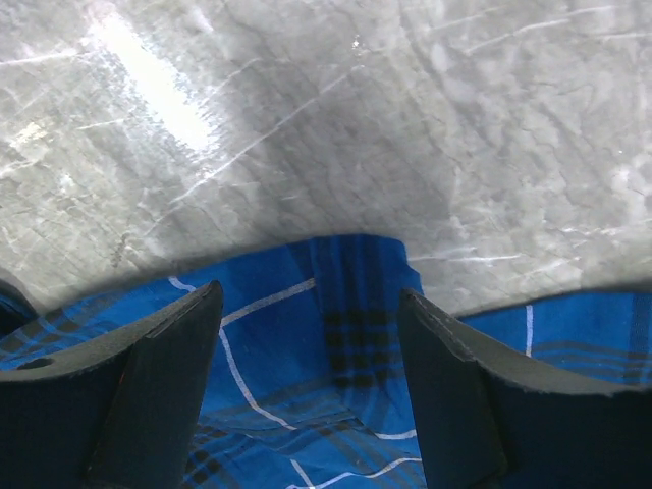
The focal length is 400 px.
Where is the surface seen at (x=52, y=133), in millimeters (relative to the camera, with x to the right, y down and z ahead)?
(-101, -42, 146)

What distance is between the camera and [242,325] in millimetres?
177

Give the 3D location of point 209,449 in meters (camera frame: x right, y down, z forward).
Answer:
(-0.062, 0.110, 0.215)

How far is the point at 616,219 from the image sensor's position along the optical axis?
17.2cm

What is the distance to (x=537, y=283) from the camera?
0.611 ft

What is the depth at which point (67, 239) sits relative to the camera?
0.167 metres

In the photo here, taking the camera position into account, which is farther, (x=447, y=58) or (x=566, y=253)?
(x=566, y=253)

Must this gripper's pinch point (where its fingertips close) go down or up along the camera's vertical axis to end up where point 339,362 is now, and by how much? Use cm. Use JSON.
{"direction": "down", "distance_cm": 3.7}

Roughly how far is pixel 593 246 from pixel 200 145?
0.573ft

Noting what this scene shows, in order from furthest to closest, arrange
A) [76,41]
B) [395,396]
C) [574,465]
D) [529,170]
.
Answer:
[395,396]
[529,170]
[76,41]
[574,465]

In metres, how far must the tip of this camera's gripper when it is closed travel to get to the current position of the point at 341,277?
0.030

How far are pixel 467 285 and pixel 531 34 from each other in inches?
4.10

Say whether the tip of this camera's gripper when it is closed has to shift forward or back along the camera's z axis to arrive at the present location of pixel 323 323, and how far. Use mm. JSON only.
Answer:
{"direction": "forward", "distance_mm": 34}

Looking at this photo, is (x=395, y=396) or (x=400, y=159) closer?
(x=400, y=159)

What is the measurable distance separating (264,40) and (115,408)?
11.9 centimetres

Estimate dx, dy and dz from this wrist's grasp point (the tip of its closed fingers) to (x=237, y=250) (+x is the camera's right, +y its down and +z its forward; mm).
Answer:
(-31, -16, 23)

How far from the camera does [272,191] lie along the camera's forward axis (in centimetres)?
16.1

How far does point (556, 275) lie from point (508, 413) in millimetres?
148

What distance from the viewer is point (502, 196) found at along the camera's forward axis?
0.165 metres

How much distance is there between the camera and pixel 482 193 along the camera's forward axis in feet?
0.539

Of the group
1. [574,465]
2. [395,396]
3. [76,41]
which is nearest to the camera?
[574,465]

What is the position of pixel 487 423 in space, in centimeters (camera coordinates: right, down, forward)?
(2.8, 3.0, 6.8)

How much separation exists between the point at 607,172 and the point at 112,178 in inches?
7.85

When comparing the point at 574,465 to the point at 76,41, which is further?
the point at 76,41

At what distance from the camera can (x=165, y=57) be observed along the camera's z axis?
0.447 feet

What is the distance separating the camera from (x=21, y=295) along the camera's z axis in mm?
179

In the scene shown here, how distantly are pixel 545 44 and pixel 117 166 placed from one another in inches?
6.45
